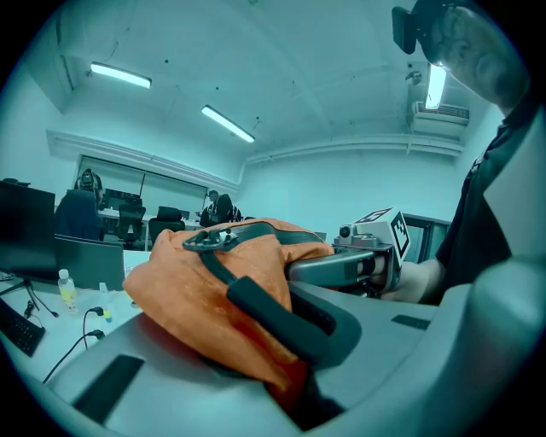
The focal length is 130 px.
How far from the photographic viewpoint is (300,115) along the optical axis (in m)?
2.126

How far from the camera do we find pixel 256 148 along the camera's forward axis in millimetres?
3235

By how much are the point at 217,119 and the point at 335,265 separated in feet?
8.872

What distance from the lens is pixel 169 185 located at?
8.985 feet

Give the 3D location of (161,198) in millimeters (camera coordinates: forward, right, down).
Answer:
(2638, -2783, -493)

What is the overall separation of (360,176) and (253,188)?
2.466 m

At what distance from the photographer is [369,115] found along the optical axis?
1589mm

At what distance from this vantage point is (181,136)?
2.311 m

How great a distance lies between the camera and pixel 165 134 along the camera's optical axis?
2.067 m

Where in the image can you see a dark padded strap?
(281, 316)

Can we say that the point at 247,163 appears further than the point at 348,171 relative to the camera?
Yes

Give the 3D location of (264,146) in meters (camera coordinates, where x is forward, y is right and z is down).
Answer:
(3.154, -0.224, -1.902)

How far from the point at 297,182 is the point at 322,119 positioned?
1380mm

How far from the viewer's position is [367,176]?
76.23 inches

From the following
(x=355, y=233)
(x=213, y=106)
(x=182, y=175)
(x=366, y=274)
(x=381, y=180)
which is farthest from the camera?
(x=182, y=175)

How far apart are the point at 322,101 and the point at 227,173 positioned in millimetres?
2746

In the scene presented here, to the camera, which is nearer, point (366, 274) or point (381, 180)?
point (366, 274)

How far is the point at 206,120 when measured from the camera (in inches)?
92.25
